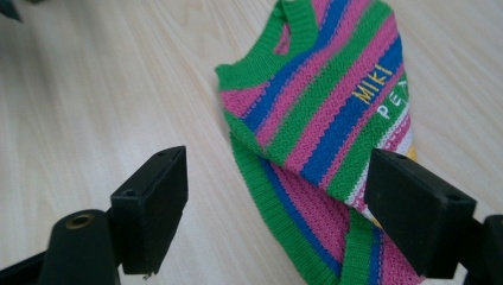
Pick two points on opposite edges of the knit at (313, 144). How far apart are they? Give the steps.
True size: about 12.6 cm
Endpoints: (234, 153), (411, 135)
Size in pixels = sqrt((411 - 234)^2 + (153 - 135)^2) = 178 px
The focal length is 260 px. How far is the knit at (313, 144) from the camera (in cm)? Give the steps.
Depth = focal length * true size / size in pixels = 260 * 12.6 / 178 = 18.4 cm
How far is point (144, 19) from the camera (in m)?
0.252
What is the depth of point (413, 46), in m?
0.218
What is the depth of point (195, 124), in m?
0.213
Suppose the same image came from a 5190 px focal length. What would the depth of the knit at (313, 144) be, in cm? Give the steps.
Depth = focal length * true size / size in pixels = 5190 * 12.6 / 178 = 367.4 cm
